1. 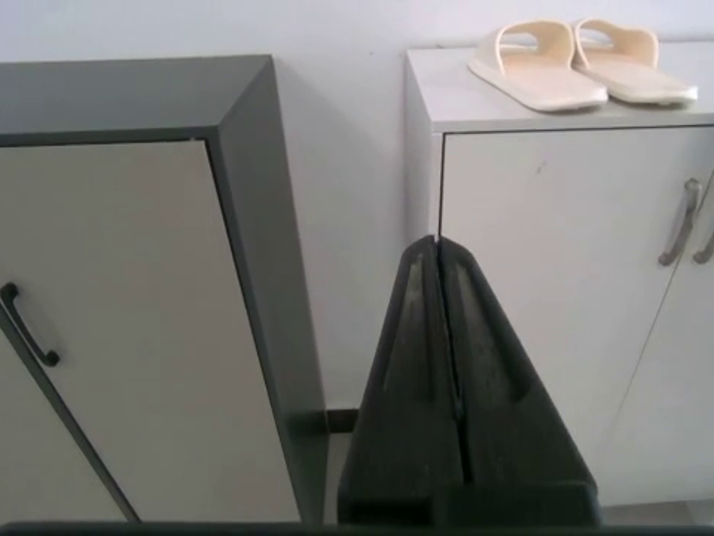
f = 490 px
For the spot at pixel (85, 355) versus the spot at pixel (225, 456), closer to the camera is the spot at pixel (85, 355).
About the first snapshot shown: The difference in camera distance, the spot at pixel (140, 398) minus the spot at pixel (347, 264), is -20.6 centimeters.
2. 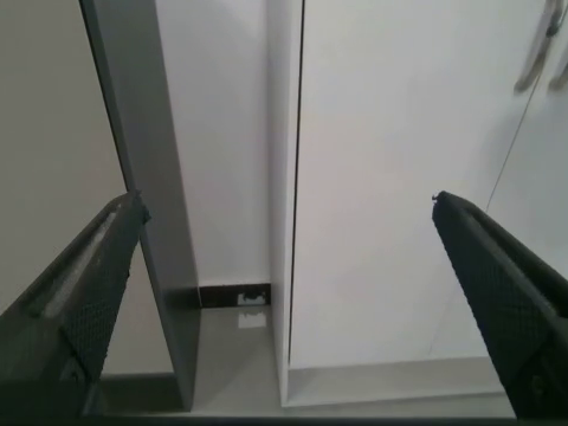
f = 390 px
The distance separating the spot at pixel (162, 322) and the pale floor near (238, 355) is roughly 28.6 centimeters.
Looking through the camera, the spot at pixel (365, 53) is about 35.0 centimeters away.
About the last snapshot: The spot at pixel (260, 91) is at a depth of 61.6 centimeters.
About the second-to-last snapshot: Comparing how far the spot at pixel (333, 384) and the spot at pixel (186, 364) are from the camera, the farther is the spot at pixel (333, 384).
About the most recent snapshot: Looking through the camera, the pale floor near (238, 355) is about 76.9 centimeters away.
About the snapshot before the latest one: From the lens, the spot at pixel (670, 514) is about 77.0 centimeters away.
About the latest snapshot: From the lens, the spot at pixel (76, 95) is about 33.5 centimeters away.
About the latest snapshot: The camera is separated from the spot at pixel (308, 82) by 35.9 centimeters.
